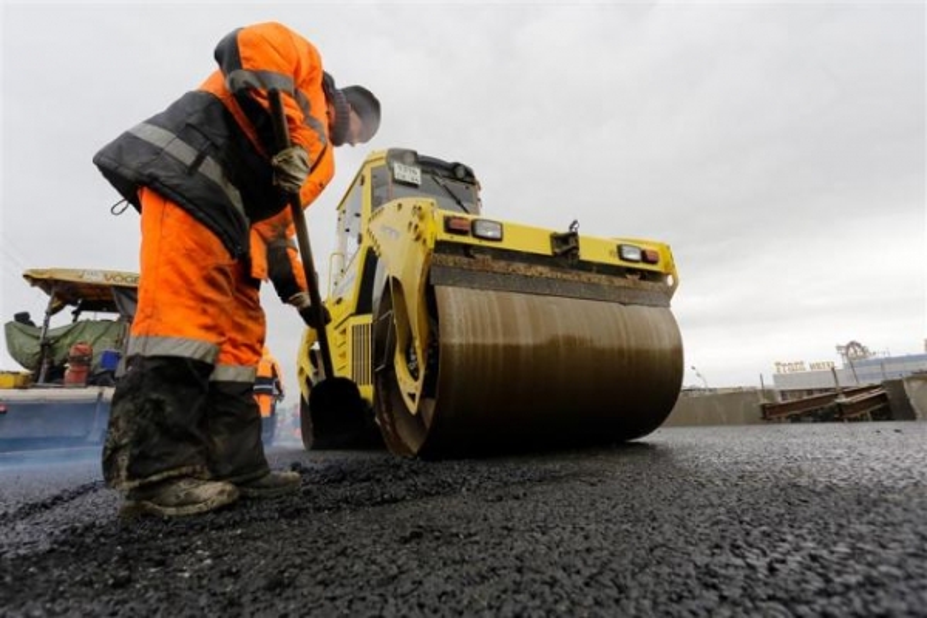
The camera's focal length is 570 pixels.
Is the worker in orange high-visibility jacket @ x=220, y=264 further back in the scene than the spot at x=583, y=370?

no

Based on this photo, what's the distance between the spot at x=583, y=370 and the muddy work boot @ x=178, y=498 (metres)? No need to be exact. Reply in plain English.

1.4 metres or so.

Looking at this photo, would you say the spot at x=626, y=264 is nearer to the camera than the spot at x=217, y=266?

no

